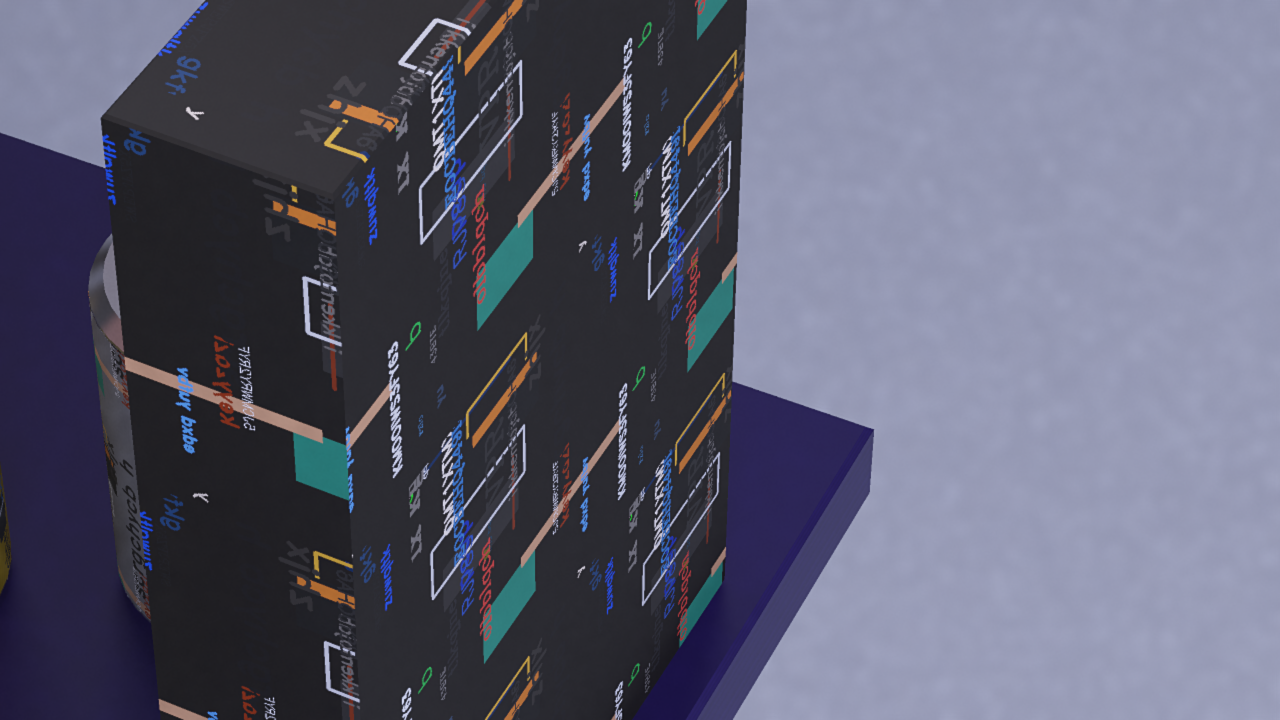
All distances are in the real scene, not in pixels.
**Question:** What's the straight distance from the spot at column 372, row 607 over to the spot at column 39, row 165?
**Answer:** About 0.39 m.

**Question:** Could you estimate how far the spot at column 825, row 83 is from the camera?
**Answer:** About 2.65 m.

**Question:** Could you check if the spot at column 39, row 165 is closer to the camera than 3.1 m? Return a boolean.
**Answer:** True

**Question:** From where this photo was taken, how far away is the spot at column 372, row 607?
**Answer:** About 0.93 m.

